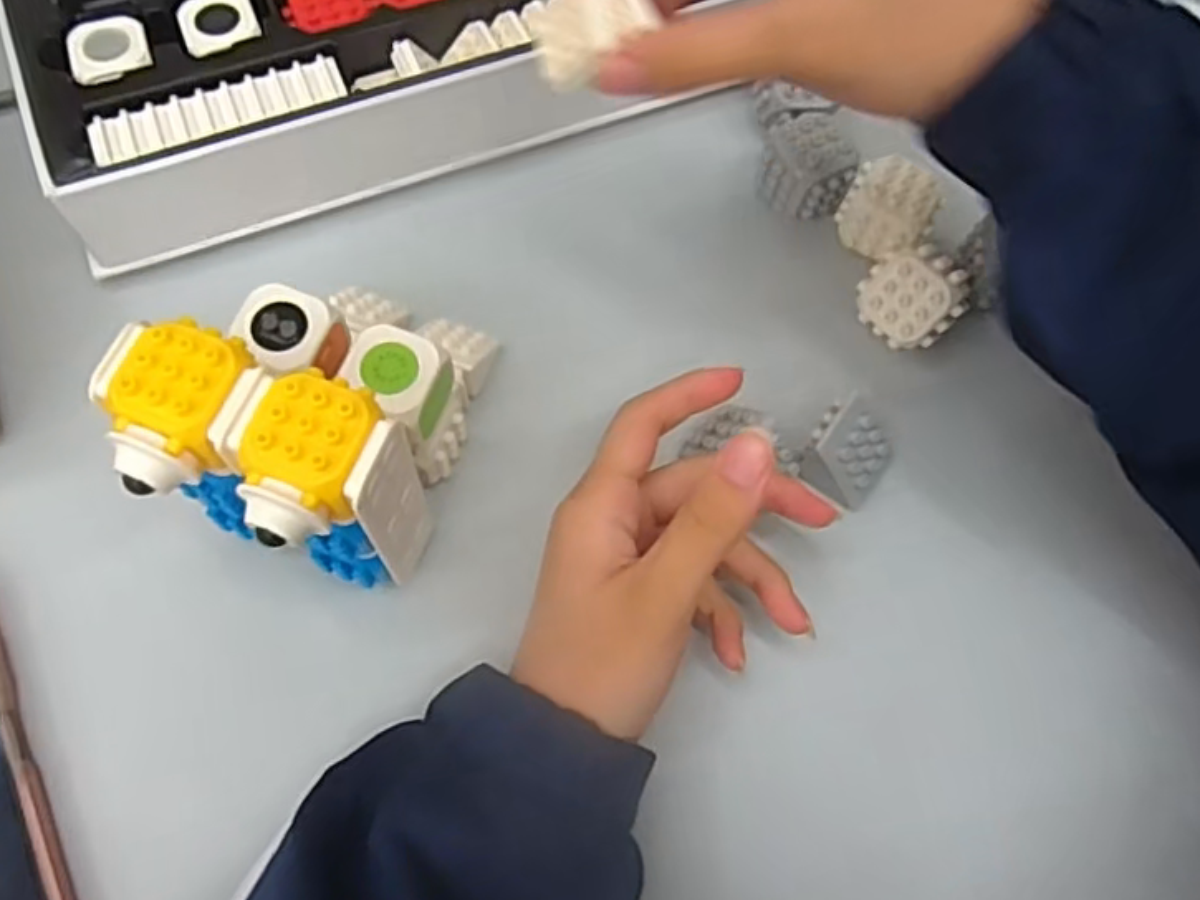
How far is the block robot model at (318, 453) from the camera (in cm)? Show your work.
Endpoints: (109, 344), (453, 472)
Physical size ≈ 12.3 cm
Size in the image = √((453 - 109)² + (472 - 344)²) = 367 px
Focal length ≈ 920 px
Depth = focal length × physical size / size in the image = 920 × 12.3 / 367 = 30.8 cm
